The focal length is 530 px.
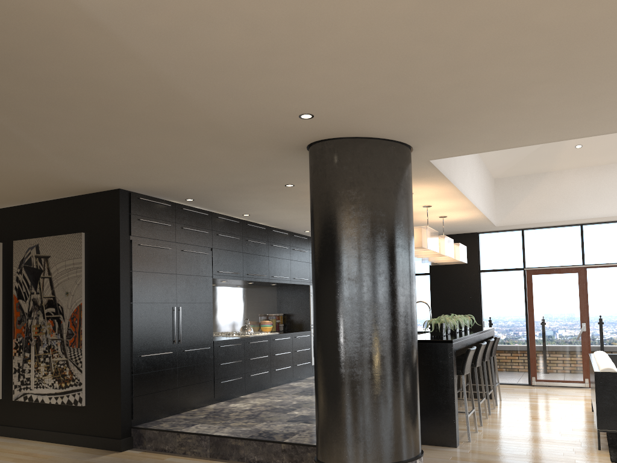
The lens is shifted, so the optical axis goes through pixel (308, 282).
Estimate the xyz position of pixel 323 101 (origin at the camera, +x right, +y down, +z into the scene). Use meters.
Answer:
(0.10, -1.16, 3.41)

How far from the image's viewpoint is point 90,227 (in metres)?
5.78

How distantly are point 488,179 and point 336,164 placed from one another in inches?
198

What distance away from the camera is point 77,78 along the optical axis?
299 centimetres

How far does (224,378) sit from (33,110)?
4.42 metres

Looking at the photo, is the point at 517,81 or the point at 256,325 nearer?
the point at 517,81

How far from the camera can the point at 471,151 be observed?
4.59m

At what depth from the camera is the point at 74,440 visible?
18.9 ft

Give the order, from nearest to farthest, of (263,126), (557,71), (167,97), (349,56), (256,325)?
(349,56) < (557,71) < (167,97) < (263,126) < (256,325)

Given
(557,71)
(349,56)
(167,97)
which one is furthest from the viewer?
(167,97)

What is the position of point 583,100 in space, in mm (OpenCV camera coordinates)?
(1806, -1195, 3492)

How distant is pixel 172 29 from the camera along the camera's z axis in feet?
8.18

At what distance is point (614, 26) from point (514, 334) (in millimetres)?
7475

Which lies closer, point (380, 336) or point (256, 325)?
point (380, 336)

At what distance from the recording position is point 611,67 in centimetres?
302

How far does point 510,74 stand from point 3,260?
597 centimetres

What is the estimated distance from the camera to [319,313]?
4164mm

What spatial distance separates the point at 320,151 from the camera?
13.8 ft

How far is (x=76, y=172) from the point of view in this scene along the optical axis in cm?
494

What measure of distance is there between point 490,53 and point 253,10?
129 centimetres

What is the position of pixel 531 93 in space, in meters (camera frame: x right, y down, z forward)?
(1.41, -1.19, 3.36)

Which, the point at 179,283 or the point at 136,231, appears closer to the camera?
the point at 136,231

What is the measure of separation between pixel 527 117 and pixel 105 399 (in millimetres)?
4755
